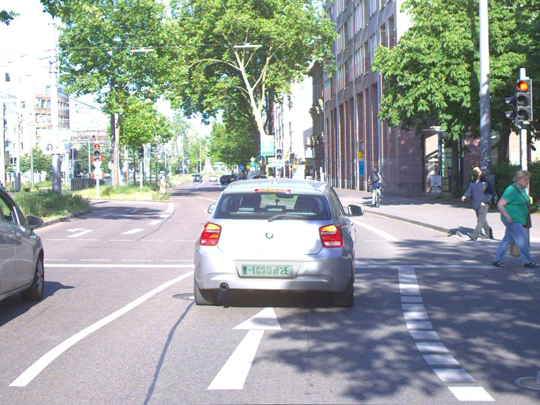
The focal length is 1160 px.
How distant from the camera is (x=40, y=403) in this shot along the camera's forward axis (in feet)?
25.5

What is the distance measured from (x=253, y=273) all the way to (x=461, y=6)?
110 ft

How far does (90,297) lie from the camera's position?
545 inches

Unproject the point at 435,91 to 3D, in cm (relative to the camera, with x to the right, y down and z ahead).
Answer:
(621, -412, 4334)

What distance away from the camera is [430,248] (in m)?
23.2

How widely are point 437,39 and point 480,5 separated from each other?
2231mm

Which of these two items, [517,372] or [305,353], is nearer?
[517,372]

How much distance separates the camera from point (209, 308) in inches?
506

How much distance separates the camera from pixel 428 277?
55.0 ft

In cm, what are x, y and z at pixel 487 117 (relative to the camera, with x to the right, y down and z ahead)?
(871, -337, 4616)

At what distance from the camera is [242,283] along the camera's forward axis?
12.2 m

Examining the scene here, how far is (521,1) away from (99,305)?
112 ft

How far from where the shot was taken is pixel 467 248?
23.3 meters

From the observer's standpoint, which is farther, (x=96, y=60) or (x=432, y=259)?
(x=96, y=60)

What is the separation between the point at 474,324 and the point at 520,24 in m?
33.6

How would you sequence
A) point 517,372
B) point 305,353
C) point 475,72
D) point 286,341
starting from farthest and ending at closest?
point 475,72 > point 286,341 > point 305,353 > point 517,372

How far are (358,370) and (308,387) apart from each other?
981 mm

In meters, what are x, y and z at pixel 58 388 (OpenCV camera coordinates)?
(-1.52, 1.33, 8.32)

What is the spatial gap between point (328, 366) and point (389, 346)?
116cm

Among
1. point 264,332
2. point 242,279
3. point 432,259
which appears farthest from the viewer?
point 432,259

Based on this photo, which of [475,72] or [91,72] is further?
[91,72]

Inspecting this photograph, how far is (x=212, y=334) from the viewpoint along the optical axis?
36.2 feet

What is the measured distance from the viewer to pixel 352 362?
9.50 metres
